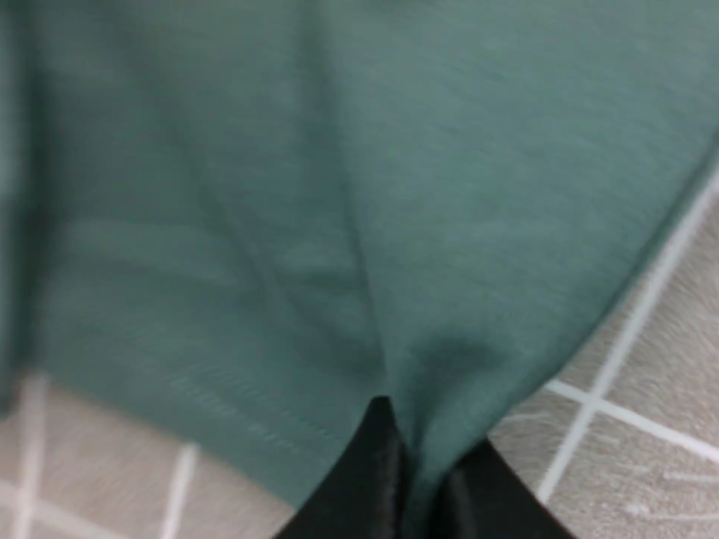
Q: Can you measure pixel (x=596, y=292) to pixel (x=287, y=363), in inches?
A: 2.6 in.
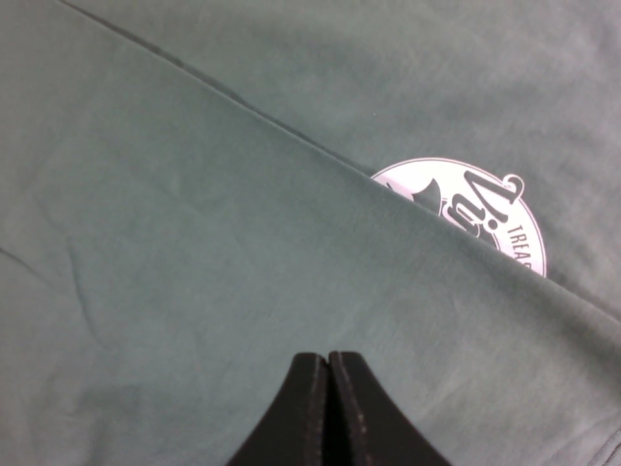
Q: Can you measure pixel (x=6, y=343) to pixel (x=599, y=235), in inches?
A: 9.2 in.
